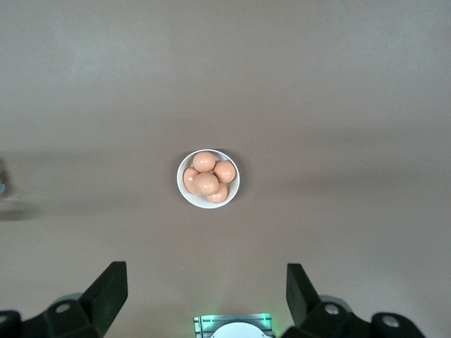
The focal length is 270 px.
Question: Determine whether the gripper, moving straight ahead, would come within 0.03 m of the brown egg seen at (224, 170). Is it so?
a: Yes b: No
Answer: a: Yes

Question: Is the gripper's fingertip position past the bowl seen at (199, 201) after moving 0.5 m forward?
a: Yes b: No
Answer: a: Yes

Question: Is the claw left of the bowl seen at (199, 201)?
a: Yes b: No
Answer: b: No

